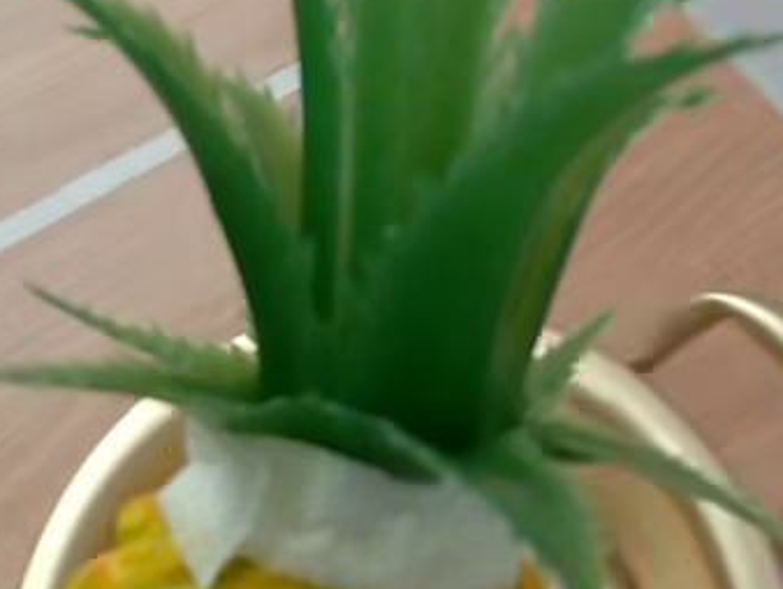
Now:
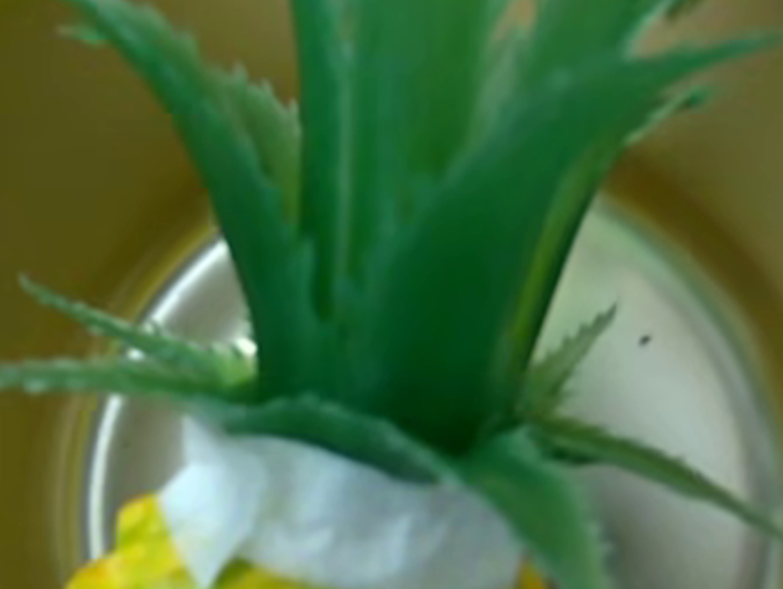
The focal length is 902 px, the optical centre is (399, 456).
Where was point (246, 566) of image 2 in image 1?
moved
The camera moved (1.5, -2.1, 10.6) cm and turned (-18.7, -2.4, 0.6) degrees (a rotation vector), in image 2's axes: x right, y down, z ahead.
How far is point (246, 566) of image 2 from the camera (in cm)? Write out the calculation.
In image 1: it moved, so can't triangulate
Depth by eye ≈ 8.7 cm
